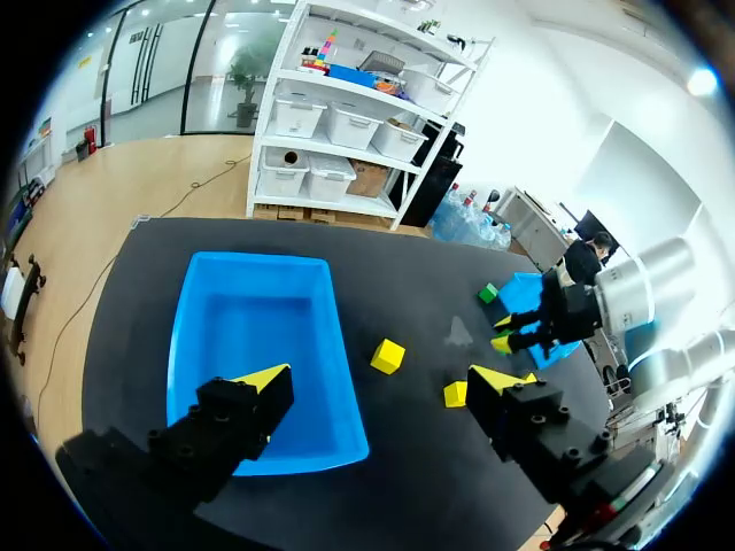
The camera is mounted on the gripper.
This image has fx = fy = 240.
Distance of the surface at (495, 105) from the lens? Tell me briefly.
From the lens, the surface at (495, 105) is about 1.70 metres away.

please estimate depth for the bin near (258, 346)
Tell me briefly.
Looking through the camera, the bin near (258, 346) is about 0.26 metres away.

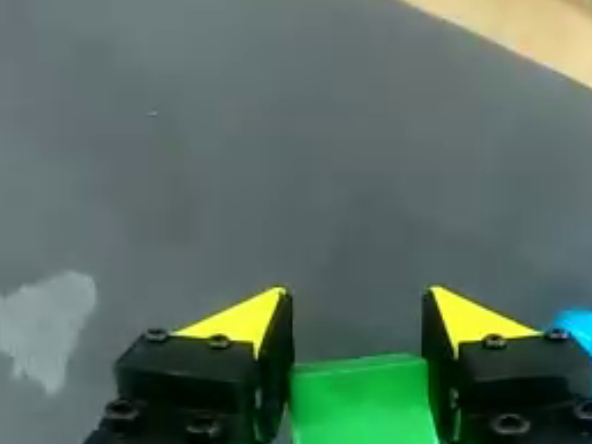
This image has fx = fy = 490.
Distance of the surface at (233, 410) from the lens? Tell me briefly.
From the lens, the surface at (233, 410) is about 0.08 metres away.

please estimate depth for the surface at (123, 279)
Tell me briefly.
Looking through the camera, the surface at (123, 279) is about 0.21 metres away.

